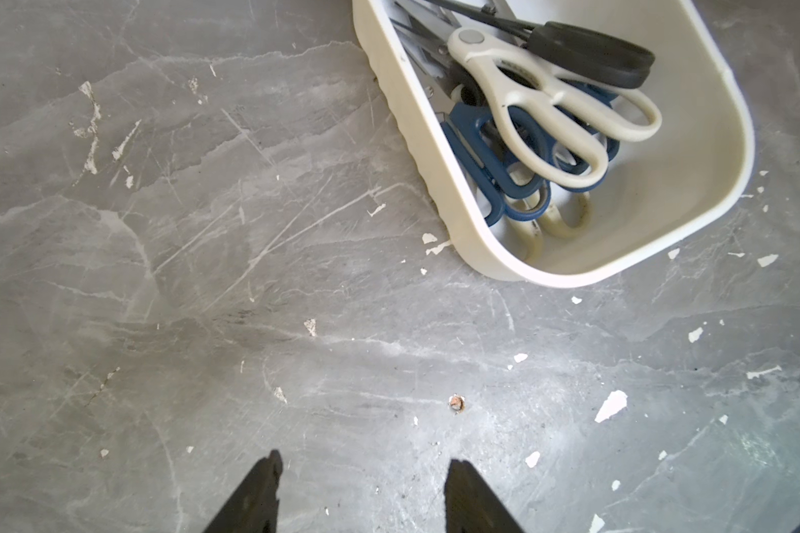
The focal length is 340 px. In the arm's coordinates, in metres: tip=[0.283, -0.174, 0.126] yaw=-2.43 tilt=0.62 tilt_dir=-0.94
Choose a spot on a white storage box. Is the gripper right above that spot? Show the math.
White storage box: at (678, 176)
Going straight down, the gripper lands at: (346, 403)
Error right in the picture ≈ 0.190 m
Error up in the picture ≈ 0.123 m
Picture right, in the arm's axes = (cos(yaw), sin(yaw)) = (cos(-2.43), sin(-2.43)) = (-0.757, -0.653)
Picture up, in the arm's axes = (-sin(yaw), cos(yaw)) = (0.653, -0.757)
Move = error right · picture right + error up · picture up = 0.190 · (-0.757, -0.653) + 0.123 · (0.653, -0.757) = (-0.064, -0.217) m
Goal = tip + move = (0.283, -0.174) + (-0.064, -0.217) = (0.219, -0.391) m
Length of the move = √((-0.064)² + (-0.217)²) = 0.226 m
Lined up (within 0.02 m)? 0.226 ≥ 0.02, so no
